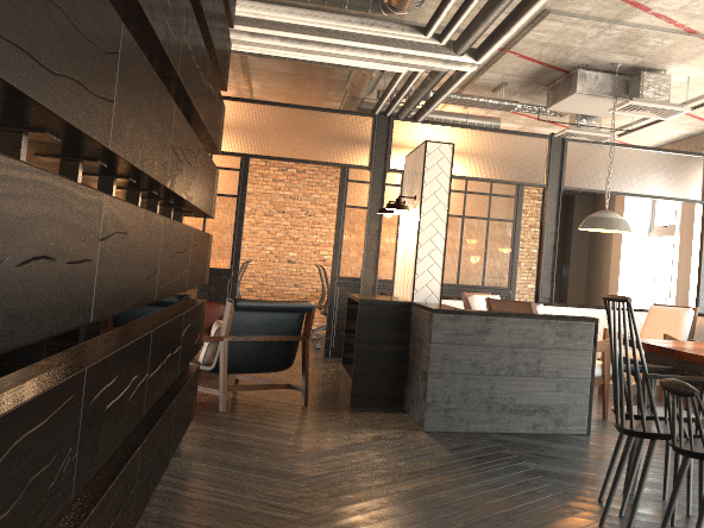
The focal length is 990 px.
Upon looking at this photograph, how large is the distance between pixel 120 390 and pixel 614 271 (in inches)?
510

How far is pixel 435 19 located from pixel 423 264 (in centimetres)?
216

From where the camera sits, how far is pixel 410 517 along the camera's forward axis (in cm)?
445

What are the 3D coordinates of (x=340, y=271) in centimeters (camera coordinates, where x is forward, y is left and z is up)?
(1202, 9, -9)

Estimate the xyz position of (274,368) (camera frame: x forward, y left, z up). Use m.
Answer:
(7.85, 0.53, -0.77)

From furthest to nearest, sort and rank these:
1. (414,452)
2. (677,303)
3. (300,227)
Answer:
(300,227)
(677,303)
(414,452)

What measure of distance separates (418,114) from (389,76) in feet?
1.62

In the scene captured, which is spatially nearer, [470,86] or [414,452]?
[414,452]

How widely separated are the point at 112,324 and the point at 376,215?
7.95 metres

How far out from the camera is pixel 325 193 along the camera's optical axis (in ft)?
51.6

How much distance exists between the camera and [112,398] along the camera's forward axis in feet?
9.39

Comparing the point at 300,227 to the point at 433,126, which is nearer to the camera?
the point at 433,126

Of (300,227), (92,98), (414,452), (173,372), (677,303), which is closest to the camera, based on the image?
(92,98)

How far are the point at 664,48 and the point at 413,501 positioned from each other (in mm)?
4872

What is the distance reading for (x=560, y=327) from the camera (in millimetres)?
6862

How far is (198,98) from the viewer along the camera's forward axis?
4.44 meters

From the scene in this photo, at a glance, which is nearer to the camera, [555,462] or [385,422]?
[555,462]

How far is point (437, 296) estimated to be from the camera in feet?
26.2

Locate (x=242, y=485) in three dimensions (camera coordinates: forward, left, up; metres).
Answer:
(5.04, 0.48, -1.05)

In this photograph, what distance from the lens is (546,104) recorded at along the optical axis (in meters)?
10.2

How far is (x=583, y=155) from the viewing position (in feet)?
36.6

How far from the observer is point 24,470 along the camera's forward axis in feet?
6.26

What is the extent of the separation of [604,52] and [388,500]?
505cm
